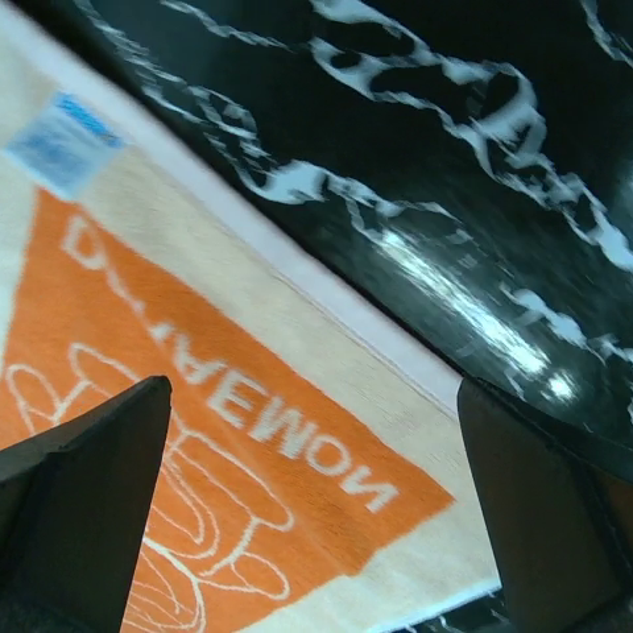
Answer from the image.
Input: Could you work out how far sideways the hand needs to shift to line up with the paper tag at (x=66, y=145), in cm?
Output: Left 10.7 cm.
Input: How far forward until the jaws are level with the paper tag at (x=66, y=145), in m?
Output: ~0.121 m.
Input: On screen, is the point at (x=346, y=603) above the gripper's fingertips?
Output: No.
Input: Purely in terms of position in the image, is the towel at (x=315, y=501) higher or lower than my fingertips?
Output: Lower.
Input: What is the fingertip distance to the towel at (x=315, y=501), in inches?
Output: ~6.1 in.
